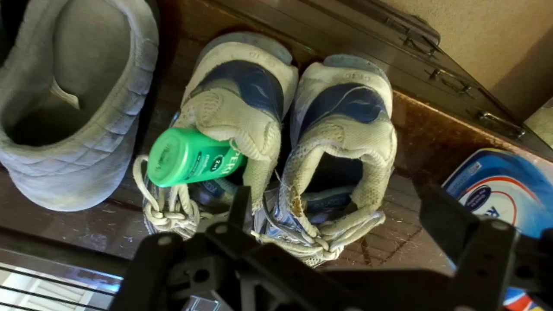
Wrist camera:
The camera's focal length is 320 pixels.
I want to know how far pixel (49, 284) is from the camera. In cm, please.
50.5 cm
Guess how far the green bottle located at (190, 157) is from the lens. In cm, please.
19.2 cm
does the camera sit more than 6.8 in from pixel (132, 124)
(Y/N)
Y
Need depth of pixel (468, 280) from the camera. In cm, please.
8.0 cm
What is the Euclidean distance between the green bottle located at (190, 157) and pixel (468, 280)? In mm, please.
154 mm
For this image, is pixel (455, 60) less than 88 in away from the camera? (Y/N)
Y
